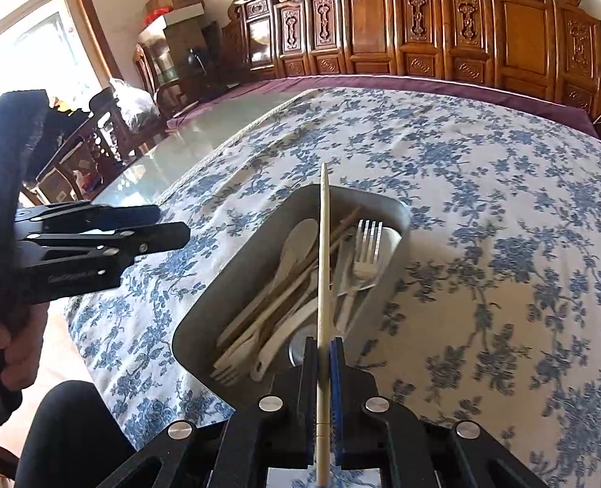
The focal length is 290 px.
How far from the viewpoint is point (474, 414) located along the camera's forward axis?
0.495 ft

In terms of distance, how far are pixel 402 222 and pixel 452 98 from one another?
0.490 metres

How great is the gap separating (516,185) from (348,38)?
128.7 centimetres

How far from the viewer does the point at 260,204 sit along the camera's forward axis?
38.8 centimetres

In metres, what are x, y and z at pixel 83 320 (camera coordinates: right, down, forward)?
(-0.325, 0.100, 0.332)

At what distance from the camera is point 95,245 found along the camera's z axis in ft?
0.422

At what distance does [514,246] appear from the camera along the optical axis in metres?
0.238

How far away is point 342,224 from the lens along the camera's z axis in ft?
0.894

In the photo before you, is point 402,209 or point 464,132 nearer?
point 402,209

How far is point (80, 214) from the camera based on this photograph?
0.174 meters

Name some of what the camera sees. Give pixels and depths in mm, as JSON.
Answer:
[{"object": "pale chopstick", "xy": [324, 259], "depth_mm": 152}, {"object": "grey metal tray", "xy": [240, 288], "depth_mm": 256}]

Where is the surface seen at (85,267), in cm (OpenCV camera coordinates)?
(-10.3, 0.8, 11.1)

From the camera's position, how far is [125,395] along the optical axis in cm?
23.3

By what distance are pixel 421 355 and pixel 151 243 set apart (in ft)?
0.676

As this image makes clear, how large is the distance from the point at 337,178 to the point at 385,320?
22.5 centimetres

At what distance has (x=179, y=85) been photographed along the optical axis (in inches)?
60.43

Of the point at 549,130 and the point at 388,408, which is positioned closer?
the point at 388,408

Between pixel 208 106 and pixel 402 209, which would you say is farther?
pixel 208 106
